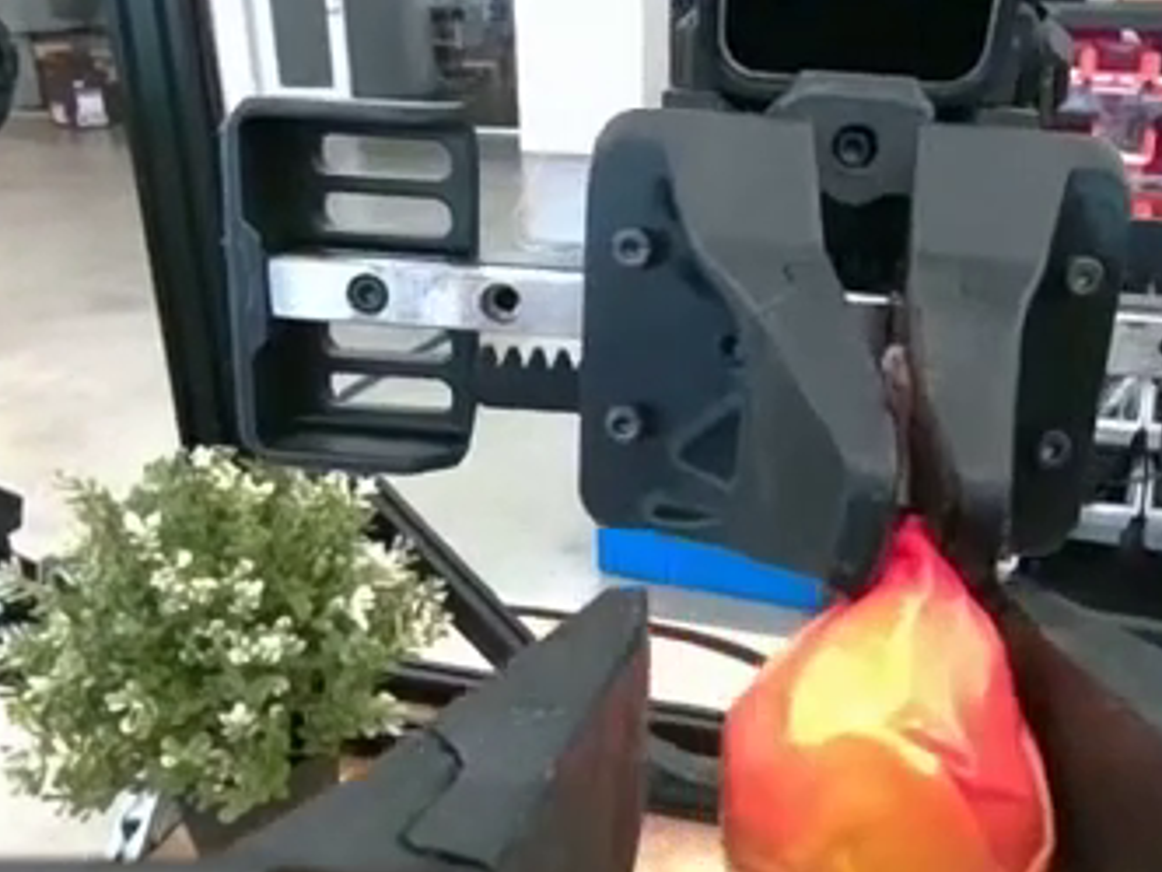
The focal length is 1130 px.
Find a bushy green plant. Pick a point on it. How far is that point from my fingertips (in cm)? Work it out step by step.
Where the fingertips would meet: at (818, 629), depth ≈ 10.9 cm
Bushy green plant: at (208, 642), depth ≈ 45.7 cm
Forward = object depth - fingertip depth = 45.7 - 10.9 = 34.8 cm
Right of the fingertips ≈ -21.4 cm
Down from the fingertips ≈ 6.5 cm
Straight-line distance = √(forward² + right² + down²) = √(34.8² + (-21.4)² + 6.5²) = 41.4 cm
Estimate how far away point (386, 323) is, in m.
0.174
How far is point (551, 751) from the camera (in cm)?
7.0
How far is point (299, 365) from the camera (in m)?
0.179
